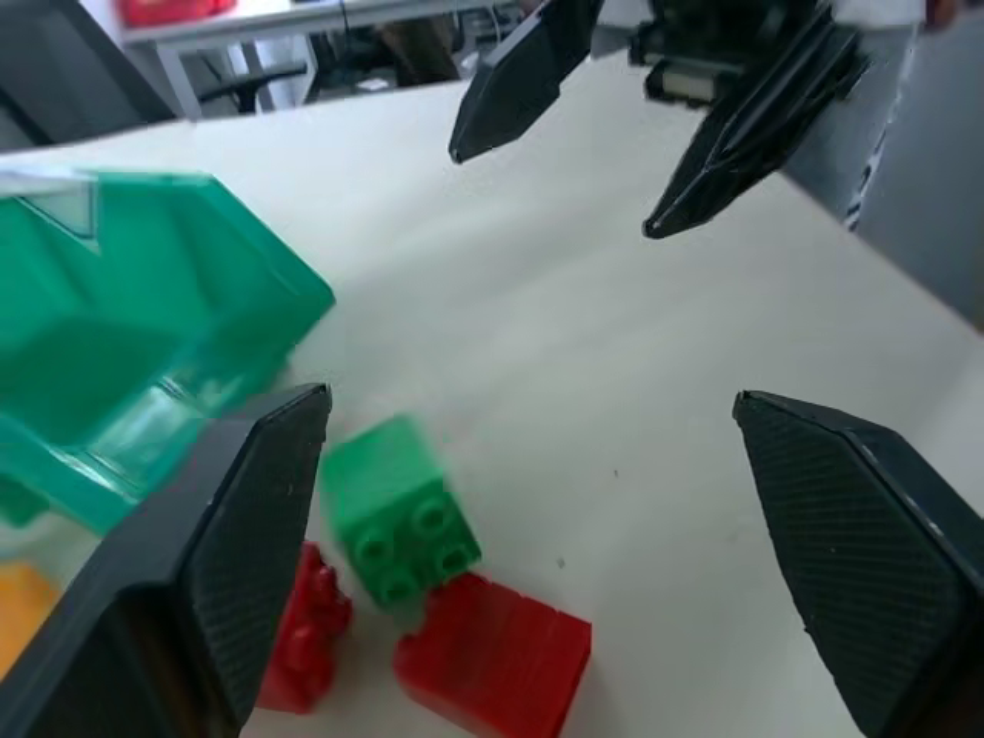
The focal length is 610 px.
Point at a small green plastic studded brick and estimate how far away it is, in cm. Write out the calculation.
Pixel: (397, 523)
Endpoints: (339, 540), (446, 486)
Apparent span = √((446 - 339)² + (540 - 486)²) = 120 px
Actual span ≈ 2.9 cm
Distance from the camera = focal length · actual span / apparent span = 610 · 2.9 / 120 = 14.7 cm
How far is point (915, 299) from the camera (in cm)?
28.3
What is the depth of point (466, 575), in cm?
16.8
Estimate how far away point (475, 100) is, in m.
0.202
